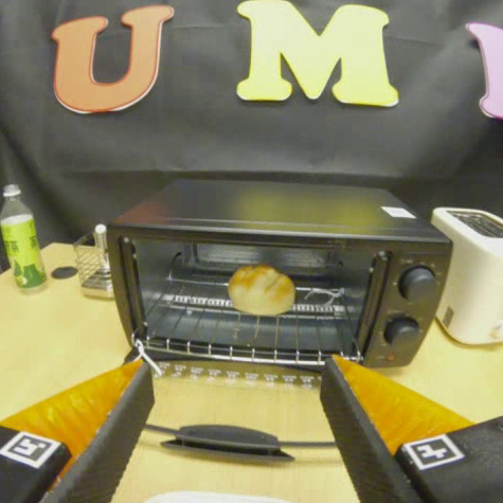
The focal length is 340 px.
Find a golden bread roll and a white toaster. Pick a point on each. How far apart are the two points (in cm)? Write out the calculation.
Golden bread roll: at (258, 286), depth ~ 35.1 cm
White toaster: at (499, 259), depth ~ 31.5 cm
Gap in the image plane ~ 28.7 cm
Depth gap = 35.1 - 31.5 = 3.6 cm
Total distance = sqrt(gap in the image plane**2 + depth gap**2) = sqrt(28.7**2 + 3.6**2) = 28.9 cm
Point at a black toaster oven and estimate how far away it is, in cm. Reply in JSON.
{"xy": [339, 235], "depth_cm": 28.3}
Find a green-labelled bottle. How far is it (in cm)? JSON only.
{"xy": [14, 217], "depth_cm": 44.9}
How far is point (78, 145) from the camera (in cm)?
68.6
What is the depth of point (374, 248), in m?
0.280
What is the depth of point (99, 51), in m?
0.634
